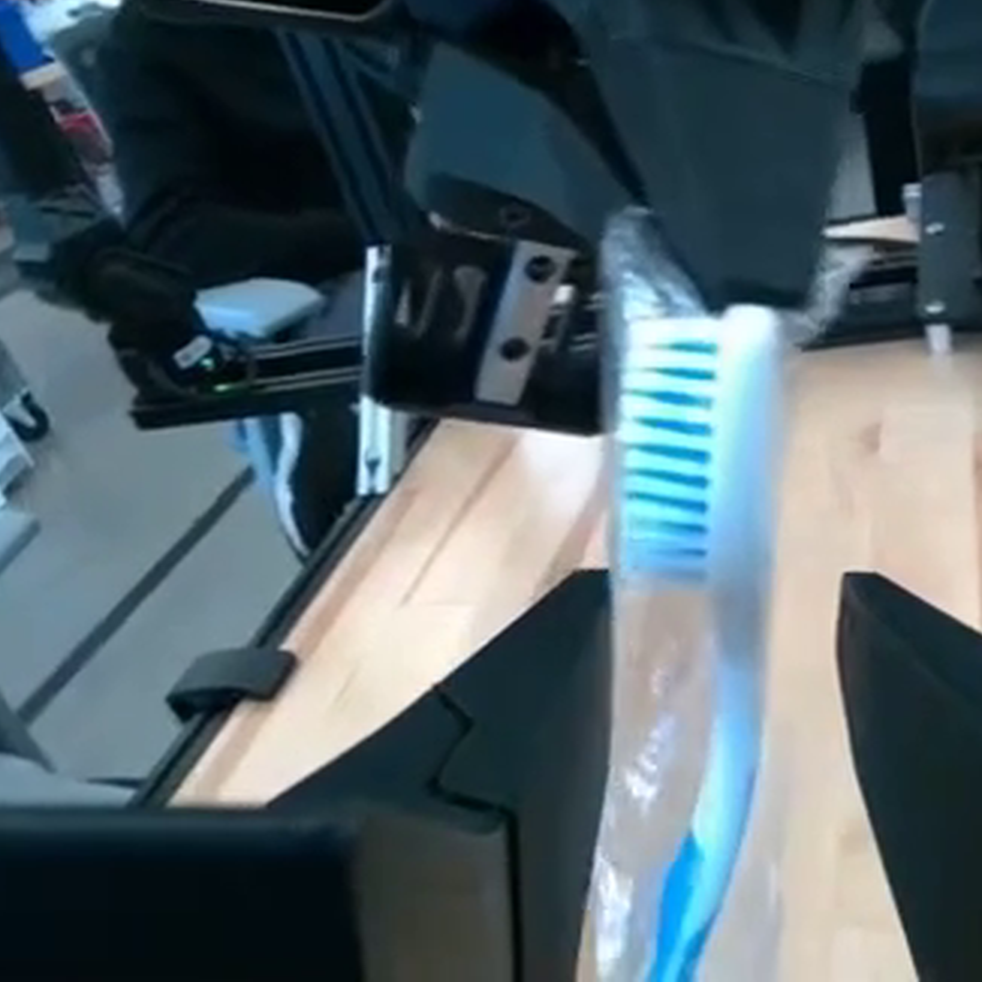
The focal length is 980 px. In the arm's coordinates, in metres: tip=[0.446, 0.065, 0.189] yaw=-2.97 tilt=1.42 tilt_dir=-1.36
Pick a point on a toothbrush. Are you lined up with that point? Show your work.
Toothbrush: pixel (697, 429)
Spot straight below the gripper: (727, 609)
Error right in the image ≈ 0.002 m
Error up in the image ≈ -0.001 m
Image right, in the arm's axes = (cos(yaw), sin(yaw)) = (cos(-2.97), sin(-2.97)) = (-0.985, -0.171)
Image up, in the arm's axes = (-sin(yaw), cos(yaw)) = (0.171, -0.985)
Move = error right × image right + error up × image up = 0.002 × (-0.985, -0.171) + (-0.001) × (0.171, -0.985) = (-0.002, 0.001) m
Target = tip + move = (0.446, 0.065) + (-0.002, 0.001) = (0.444, 0.066) m
Length of the move = √((-0.002)² + 0.001²) = 0.002 m
Lined up (within 0.02 m)? 0.002 < 0.02, so yes
